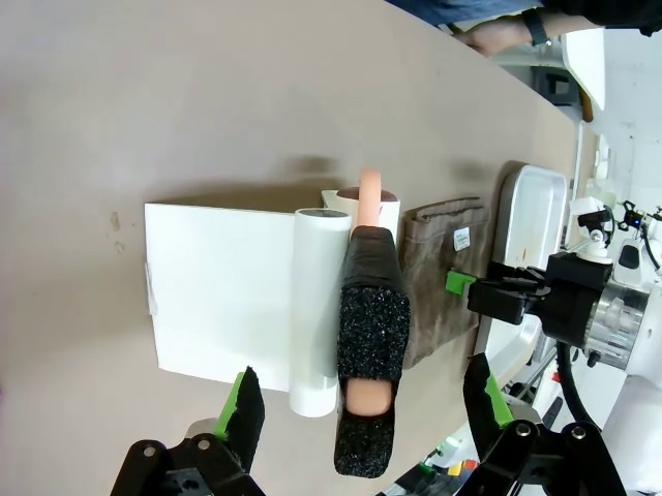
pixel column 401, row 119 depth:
307 mm
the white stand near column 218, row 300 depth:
194 mm
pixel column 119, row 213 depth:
178 mm
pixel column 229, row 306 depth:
194 mm
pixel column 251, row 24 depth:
197 mm
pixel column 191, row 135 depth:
195 mm
